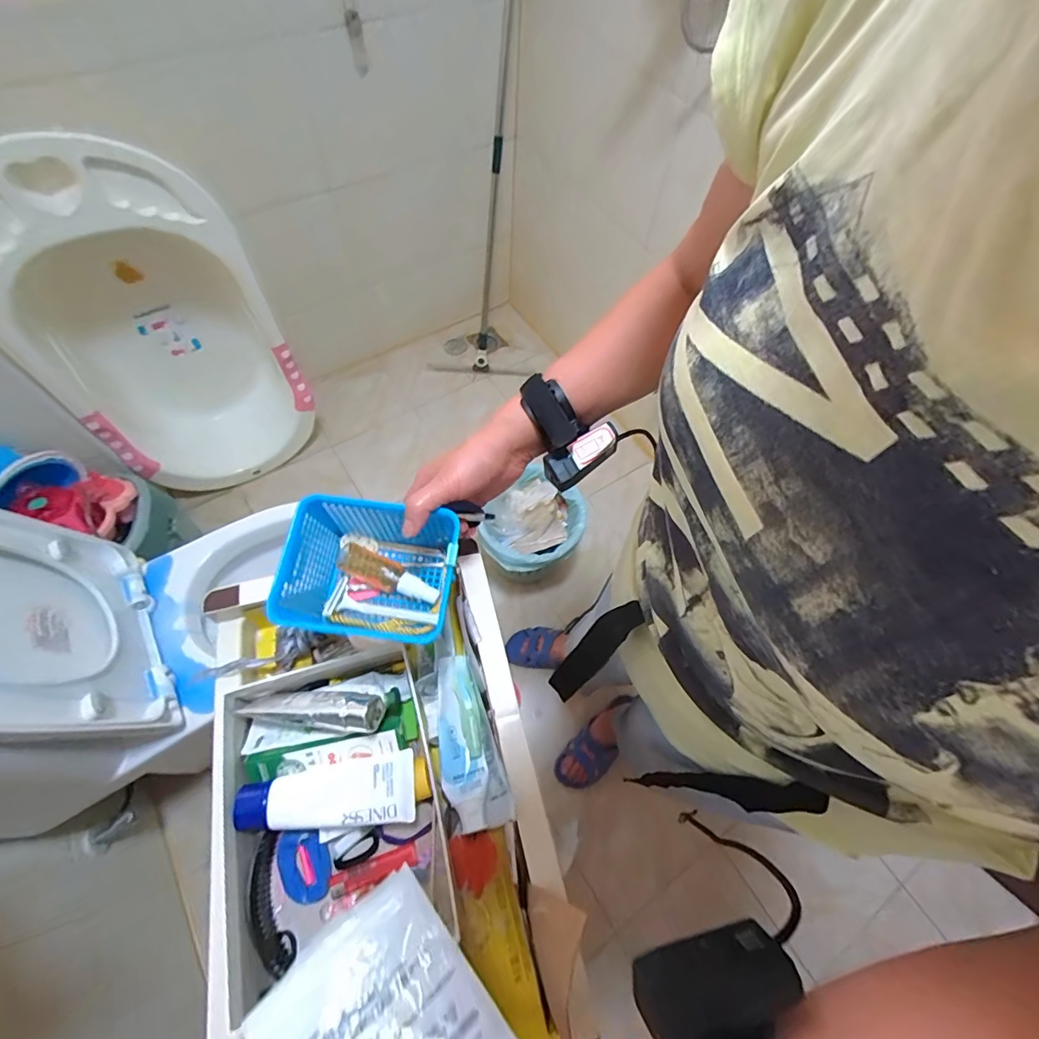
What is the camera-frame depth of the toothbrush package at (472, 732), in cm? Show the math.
Opposite edges: (440, 658), (489, 830)
Actual span across the line of sight ~ 17.4 cm
Span in the image = sqrt((489 - 440)**2 + (830 - 658)**2) = 179 px
Focal length ~ 480 px
Distance = focal length * actual span / span in the image = 480 * 17.4 / 179 = 46.7 cm
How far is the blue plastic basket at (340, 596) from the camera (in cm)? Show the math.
Opposite edges: (280, 558), (454, 580)
Actual span across the line of sight ~ 15.9 cm
Span in the image = sqrt((454 - 280)**2 + (580 - 558)**2) = 175 px
Distance = focal length * actual span / span in the image = 480 * 15.9 / 175 = 43.6 cm
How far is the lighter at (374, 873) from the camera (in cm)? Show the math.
Opposite edges: (330, 893), (417, 854)
Actual span across the line of sight ~ 9.0 cm
Span in the image = sqrt((417 - 330)**2 + (893 - 854)**2) = 95 px
Distance = focal length * actual span / span in the image = 480 * 9.0 / 95 = 45.5 cm
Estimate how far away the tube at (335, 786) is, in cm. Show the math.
Opposite edges: (234, 802), (414, 786)
Actual span across the line of sight ~ 16.3 cm
Span in the image = sqrt((414 - 234)**2 + (802 - 786)**2) = 181 px
Distance = focal length * actual span / span in the image = 480 * 16.3 / 181 = 43.2 cm
